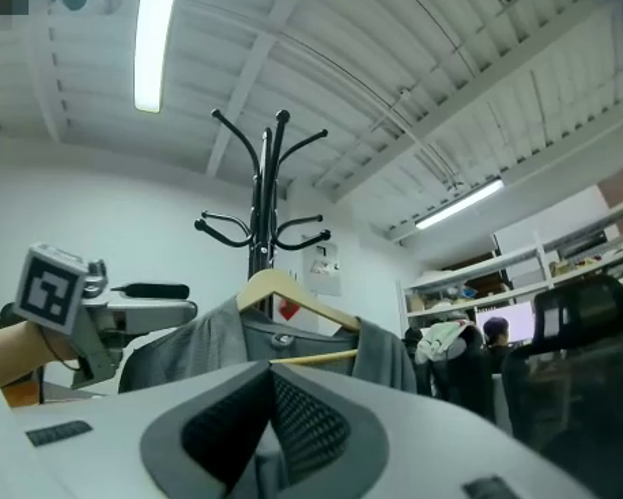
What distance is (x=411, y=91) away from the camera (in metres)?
1.413

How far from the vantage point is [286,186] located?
245.7cm

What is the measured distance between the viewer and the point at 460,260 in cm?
370.4

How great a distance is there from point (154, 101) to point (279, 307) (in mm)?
1558

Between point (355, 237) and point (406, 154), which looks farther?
point (355, 237)

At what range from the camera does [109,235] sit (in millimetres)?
1154

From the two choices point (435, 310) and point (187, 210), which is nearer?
point (187, 210)

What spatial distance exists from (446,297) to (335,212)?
2.139 metres

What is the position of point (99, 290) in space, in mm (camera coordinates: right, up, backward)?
(-209, -39, -136)

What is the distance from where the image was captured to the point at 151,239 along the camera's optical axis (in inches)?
53.75

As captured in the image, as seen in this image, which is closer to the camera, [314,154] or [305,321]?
[305,321]

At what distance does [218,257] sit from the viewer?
1.661 m

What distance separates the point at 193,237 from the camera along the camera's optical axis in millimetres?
1593

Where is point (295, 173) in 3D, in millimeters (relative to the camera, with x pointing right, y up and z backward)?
(-160, 864, -2260)

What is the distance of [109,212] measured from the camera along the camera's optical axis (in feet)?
3.930

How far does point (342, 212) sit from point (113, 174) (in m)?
2.520

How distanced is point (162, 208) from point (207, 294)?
881mm

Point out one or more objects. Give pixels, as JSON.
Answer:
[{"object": "hanger", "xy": [290, 297]}]
